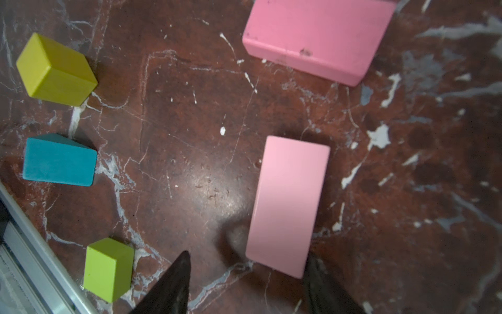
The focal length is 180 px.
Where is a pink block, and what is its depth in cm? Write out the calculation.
Location: (295, 160)
Endpoints: (272, 267), (299, 140)
Size in pixels = √((299 − 272)² + (267 − 140)²) = 130 px
Actual size ≈ 6.0 cm
Distance from the camera = focal length × actual size ÷ size in pixels = 180 × 6.0 ÷ 130 = 8.3 cm
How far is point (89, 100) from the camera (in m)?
0.148
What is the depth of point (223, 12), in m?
0.109
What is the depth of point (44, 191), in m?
0.169
